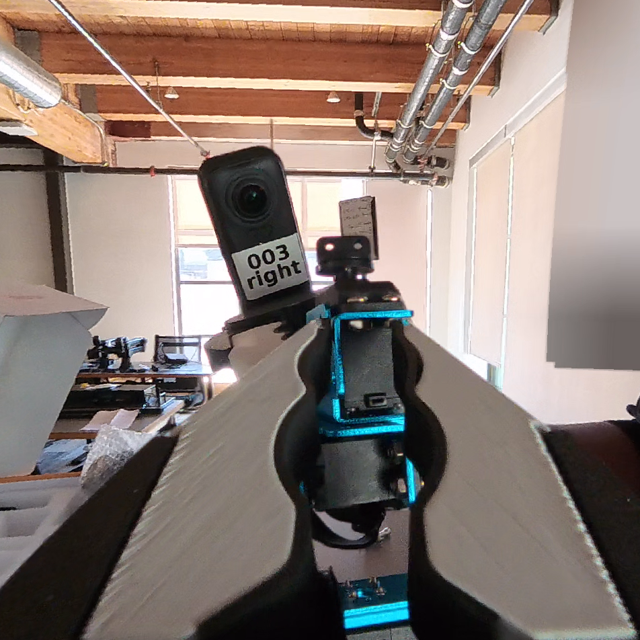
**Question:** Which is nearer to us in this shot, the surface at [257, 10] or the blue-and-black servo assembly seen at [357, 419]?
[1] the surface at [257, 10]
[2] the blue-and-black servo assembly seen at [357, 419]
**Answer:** 2

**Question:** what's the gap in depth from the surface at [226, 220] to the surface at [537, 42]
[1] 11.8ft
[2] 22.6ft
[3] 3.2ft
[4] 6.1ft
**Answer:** 1

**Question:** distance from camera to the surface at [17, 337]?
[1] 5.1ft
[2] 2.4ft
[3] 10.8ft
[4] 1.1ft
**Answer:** 2

